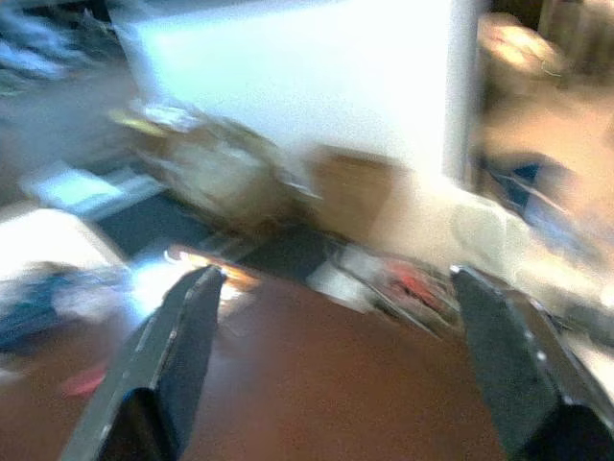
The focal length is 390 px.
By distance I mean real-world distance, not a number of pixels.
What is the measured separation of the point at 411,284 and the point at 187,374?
2.491 ft

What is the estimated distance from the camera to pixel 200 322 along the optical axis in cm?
9.1

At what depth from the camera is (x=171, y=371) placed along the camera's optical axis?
2.87 inches

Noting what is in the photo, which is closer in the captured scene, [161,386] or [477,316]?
[161,386]

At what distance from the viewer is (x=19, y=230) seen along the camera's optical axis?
0.92 metres

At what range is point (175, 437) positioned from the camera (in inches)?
2.93

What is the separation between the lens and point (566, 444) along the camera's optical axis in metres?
0.07

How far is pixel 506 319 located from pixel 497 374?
0.52 inches

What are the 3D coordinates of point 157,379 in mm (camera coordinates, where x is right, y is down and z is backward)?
(-27, 27, -69)

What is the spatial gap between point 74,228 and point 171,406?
107.2 centimetres

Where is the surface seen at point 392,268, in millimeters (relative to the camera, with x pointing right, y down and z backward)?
(185, 90, -871)

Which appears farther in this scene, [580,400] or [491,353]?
[491,353]

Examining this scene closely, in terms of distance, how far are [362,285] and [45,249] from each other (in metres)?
0.76

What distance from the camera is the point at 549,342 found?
0.249 ft

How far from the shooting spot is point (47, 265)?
0.94m

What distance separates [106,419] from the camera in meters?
0.06

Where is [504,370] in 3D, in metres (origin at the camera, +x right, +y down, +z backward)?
(0.042, 0.031, -0.084)

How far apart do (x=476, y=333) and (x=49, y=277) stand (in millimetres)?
1044

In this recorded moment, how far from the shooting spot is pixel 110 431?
0.203ft

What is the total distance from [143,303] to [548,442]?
0.69 metres
